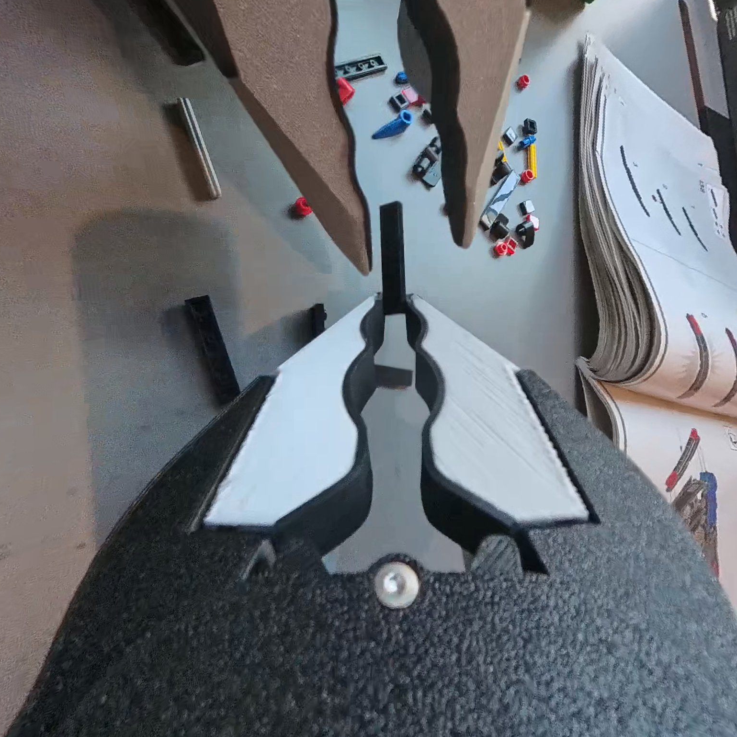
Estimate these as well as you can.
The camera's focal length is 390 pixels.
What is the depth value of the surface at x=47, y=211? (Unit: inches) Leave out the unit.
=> 5.2
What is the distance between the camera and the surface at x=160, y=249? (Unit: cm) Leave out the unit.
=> 14.6
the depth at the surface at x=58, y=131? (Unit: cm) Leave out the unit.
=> 13.5
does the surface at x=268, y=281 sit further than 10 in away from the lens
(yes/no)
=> no
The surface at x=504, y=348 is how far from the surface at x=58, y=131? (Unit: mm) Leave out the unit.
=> 209
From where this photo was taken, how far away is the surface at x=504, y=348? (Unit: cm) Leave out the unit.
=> 20.9
